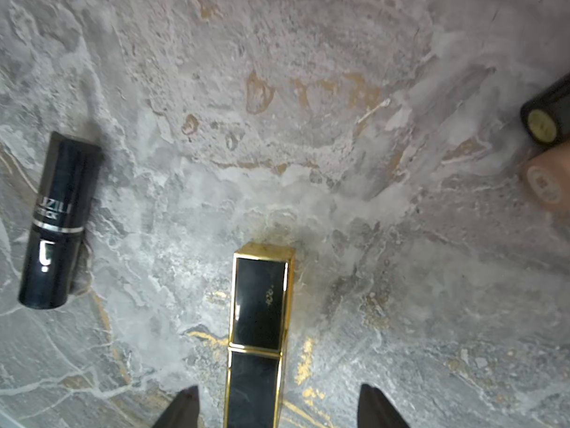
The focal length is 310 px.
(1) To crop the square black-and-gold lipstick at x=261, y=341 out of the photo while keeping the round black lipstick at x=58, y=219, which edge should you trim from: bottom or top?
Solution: Bottom.
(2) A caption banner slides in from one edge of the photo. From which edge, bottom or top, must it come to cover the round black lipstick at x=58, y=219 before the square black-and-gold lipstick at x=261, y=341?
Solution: Top.
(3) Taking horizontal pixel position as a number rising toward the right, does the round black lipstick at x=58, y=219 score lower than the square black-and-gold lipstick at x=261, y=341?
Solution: Yes.
